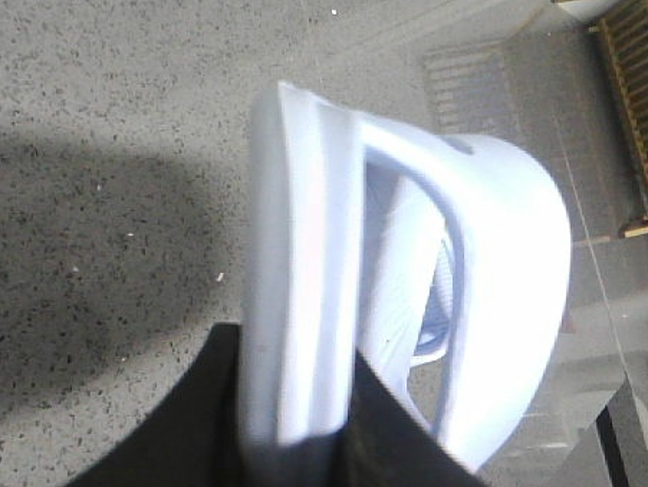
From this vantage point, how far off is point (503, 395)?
16.0 centimetres or so.
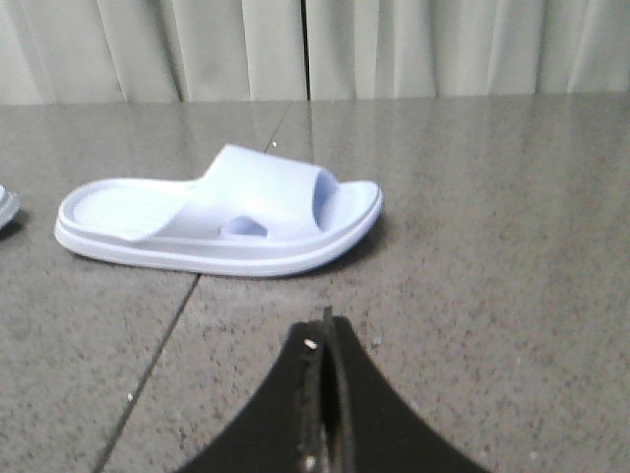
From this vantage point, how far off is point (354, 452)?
6.4 centimetres or so.
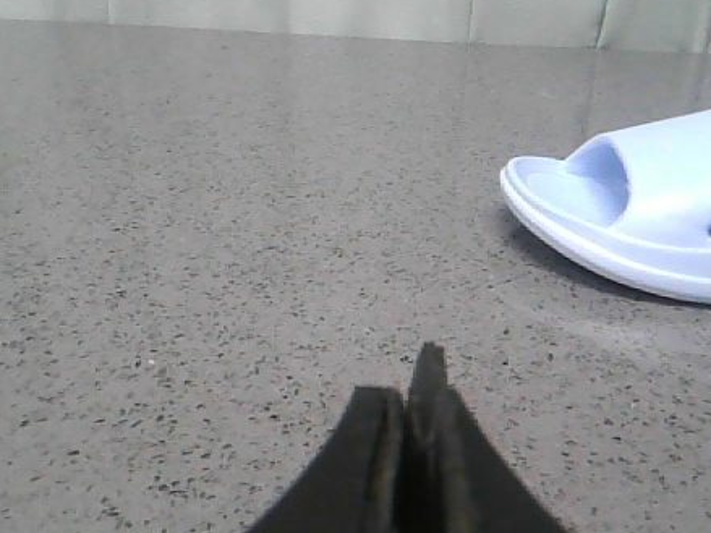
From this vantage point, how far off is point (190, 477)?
21.7 centimetres or so.
